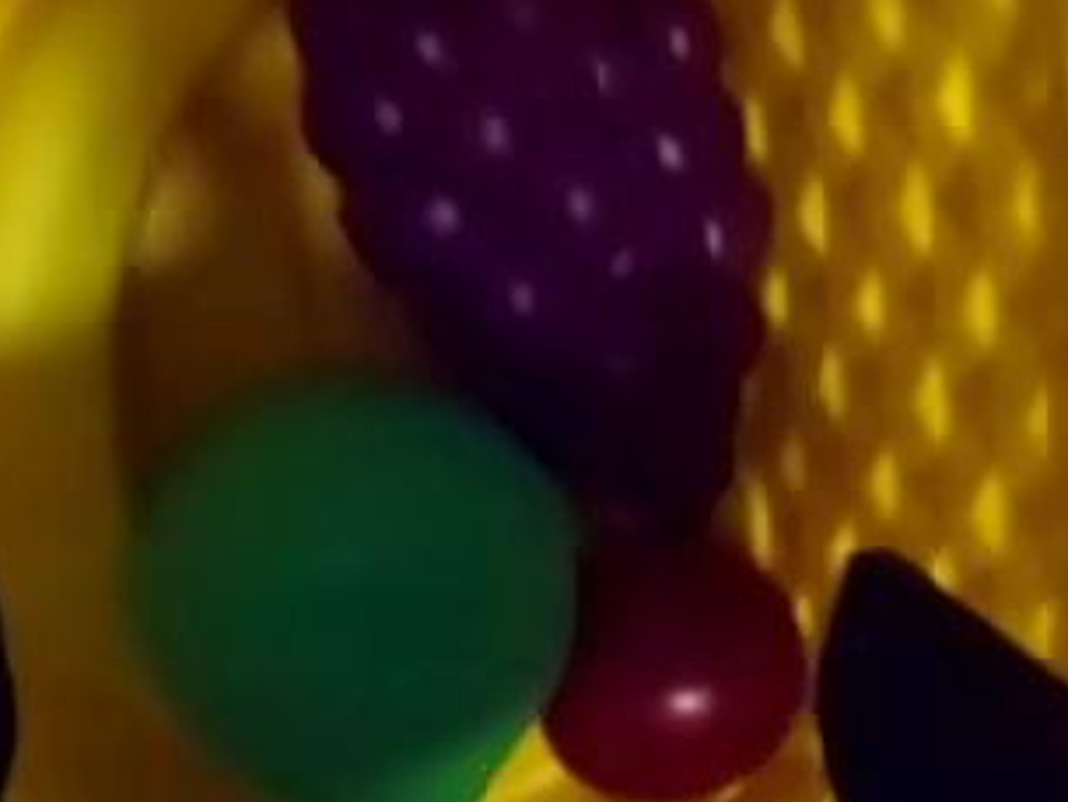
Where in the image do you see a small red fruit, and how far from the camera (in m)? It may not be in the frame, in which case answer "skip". [677, 674], 0.178 meters
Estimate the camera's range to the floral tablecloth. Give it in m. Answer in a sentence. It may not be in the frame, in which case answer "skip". skip
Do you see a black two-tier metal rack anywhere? No.
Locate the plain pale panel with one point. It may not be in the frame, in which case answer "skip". skip
